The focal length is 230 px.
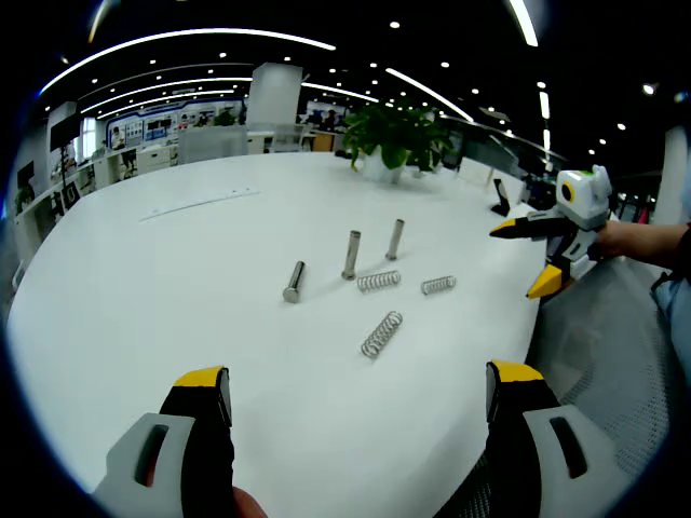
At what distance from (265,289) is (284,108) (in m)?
5.496

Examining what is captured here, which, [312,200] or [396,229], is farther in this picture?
[312,200]

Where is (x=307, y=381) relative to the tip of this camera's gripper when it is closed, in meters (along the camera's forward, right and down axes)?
(0.041, -0.040, 0.034)

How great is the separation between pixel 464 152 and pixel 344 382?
6324mm

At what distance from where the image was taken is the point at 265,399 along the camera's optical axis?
0.444ft

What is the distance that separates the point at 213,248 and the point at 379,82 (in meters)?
6.603

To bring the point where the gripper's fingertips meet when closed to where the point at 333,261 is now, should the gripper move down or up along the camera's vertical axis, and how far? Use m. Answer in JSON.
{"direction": "up", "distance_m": 0.058}

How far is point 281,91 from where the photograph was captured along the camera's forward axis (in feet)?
12.795

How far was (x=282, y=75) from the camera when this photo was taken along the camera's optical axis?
367.2cm

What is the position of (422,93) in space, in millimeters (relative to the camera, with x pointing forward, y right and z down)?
(4698, 1820, -4490)

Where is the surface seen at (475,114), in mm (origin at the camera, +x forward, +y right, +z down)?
(4568, 3245, -3931)

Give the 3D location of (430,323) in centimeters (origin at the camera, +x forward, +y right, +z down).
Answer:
(23.0, 8.1, 6.6)

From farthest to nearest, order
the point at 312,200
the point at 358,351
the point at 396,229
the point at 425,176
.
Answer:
the point at 425,176 > the point at 312,200 > the point at 396,229 > the point at 358,351

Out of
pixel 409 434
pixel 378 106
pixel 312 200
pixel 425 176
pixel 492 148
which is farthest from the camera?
pixel 492 148

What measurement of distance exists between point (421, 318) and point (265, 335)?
0.159 meters

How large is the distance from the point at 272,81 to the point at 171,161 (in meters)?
3.644

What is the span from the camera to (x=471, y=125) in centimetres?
473.6

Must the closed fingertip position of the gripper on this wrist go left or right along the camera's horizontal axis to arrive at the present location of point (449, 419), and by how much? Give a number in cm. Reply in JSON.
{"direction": "right", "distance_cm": 7.2}

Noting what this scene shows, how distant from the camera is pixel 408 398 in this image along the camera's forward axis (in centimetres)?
15.4

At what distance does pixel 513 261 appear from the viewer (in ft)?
1.323

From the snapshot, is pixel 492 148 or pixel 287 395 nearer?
pixel 287 395

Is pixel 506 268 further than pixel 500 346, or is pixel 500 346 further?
pixel 506 268

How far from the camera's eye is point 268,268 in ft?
0.869

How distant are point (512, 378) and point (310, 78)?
6707mm

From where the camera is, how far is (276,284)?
0.800ft

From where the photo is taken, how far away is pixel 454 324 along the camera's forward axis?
232 millimetres

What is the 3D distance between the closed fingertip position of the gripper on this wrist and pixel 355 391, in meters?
0.057
